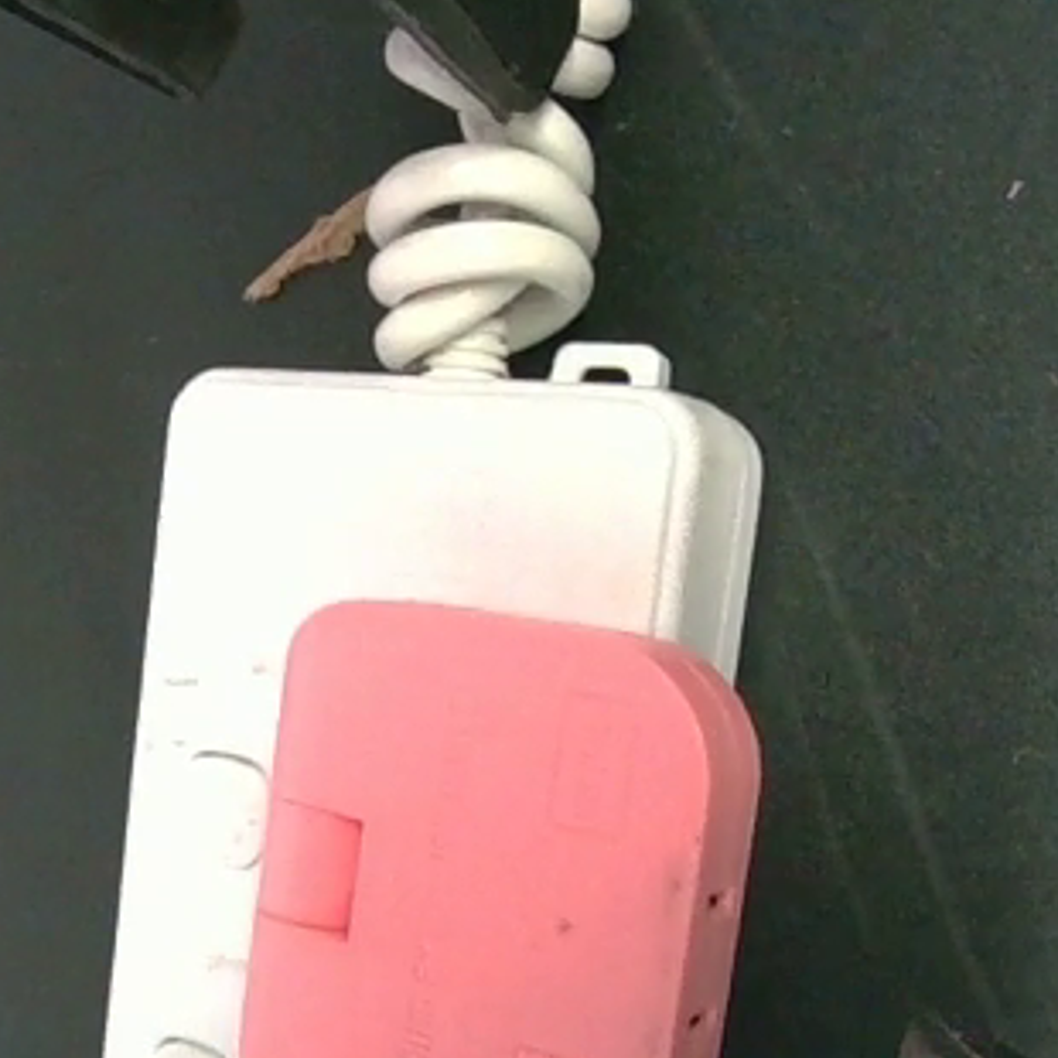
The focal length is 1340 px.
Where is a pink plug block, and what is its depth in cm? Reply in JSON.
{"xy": [513, 810], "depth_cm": 14.1}
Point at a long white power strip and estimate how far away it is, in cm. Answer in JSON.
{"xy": [564, 496], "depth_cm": 15.7}
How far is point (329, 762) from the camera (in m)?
0.155
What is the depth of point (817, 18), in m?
0.170
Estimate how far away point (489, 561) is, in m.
0.162
